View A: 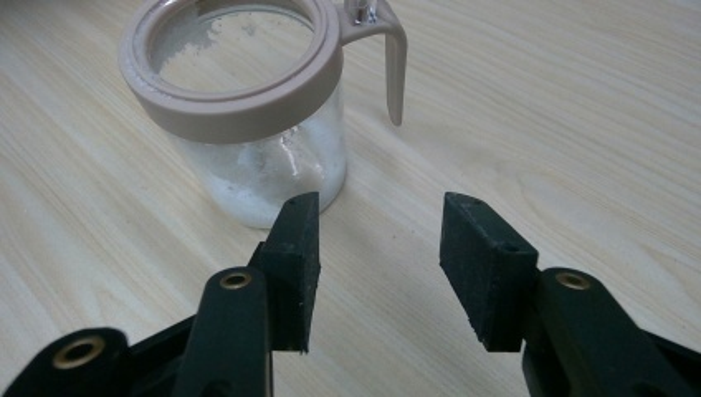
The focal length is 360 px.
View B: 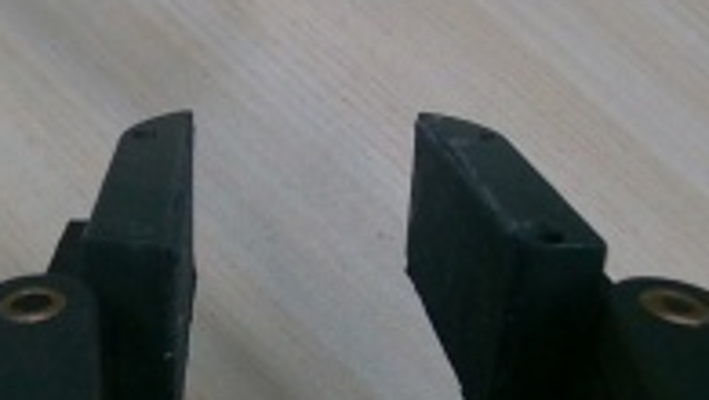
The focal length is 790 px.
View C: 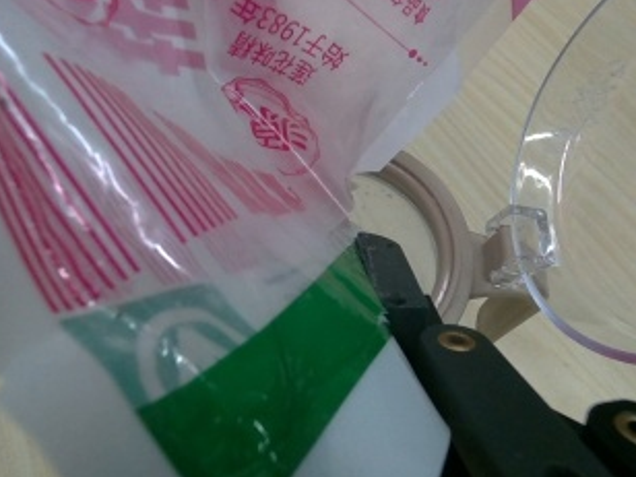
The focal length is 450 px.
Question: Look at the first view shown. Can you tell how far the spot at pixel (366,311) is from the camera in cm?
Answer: about 16.9 cm

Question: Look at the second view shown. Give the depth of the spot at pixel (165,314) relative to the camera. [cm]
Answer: about 7.3 cm

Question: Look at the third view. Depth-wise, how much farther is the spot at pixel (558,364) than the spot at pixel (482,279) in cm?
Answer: about 7.9 cm

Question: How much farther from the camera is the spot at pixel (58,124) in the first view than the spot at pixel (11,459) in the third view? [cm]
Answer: 5.1 cm

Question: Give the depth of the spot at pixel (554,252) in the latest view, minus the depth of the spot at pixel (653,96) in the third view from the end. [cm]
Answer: -11.7 cm

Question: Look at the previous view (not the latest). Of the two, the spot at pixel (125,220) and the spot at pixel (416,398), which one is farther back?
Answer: the spot at pixel (416,398)

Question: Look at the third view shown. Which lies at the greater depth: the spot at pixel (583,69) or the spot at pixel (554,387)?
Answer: the spot at pixel (554,387)

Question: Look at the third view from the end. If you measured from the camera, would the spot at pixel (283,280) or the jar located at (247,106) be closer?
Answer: the spot at pixel (283,280)

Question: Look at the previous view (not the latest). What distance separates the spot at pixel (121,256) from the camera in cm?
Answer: about 7.1 cm

